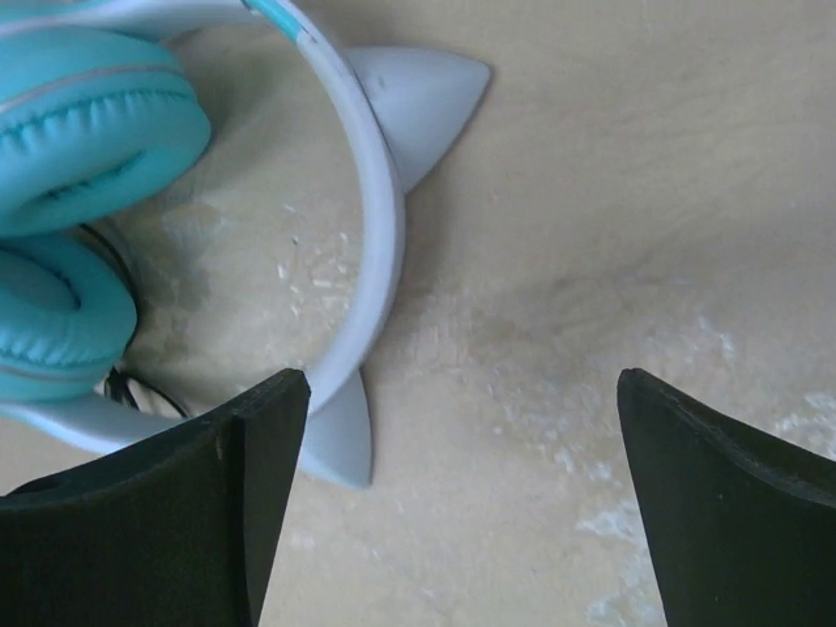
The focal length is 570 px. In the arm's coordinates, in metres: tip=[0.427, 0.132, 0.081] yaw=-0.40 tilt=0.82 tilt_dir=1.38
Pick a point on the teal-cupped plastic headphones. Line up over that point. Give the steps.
Teal-cupped plastic headphones: at (63, 127)
Spot straight below the gripper: (503, 344)
Offset right in the image ~ -0.120 m
Offset up in the image ~ 0.071 m
Image right, in the arm's axes = (cos(yaw), sin(yaw)) = (cos(-0.40), sin(-0.40)) = (0.921, -0.389)
Image up, in the arm's axes = (-sin(yaw), cos(yaw)) = (0.389, 0.921)
Move = offset right * image right + offset up * image up = -0.120 * (0.921, -0.389) + 0.071 * (0.389, 0.921) = (-0.083, 0.112) m
New position = tip + move = (0.427, 0.132) + (-0.083, 0.112) = (0.344, 0.244) m
Distance to move = sqrt((-0.083)**2 + 0.112**2) = 0.139 m
Lined up before the move (within 0.02 m)? 0.139 >= 0.02, so no
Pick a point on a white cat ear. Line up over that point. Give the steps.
White cat ear: at (423, 84)
Spot straight below the gripper: (503, 344)
Offset right in the image ~ -0.026 m
Offset up in the image ~ 0.092 m
Image right, in the arm's axes = (cos(yaw), sin(yaw)) = (cos(-0.40), sin(-0.40)) = (0.921, -0.389)
Image up, in the arm's axes = (-sin(yaw), cos(yaw)) = (0.389, 0.921)
Move = offset right * image right + offset up * image up = -0.026 * (0.921, -0.389) + 0.092 * (0.389, 0.921) = (0.012, 0.095) m
New position = tip + move = (0.427, 0.132) + (0.012, 0.095) = (0.439, 0.227) m
Distance to move = sqrt(0.012**2 + 0.095**2) = 0.096 m
Lined up before the move (within 0.02 m)? 0.096 >= 0.02, so no
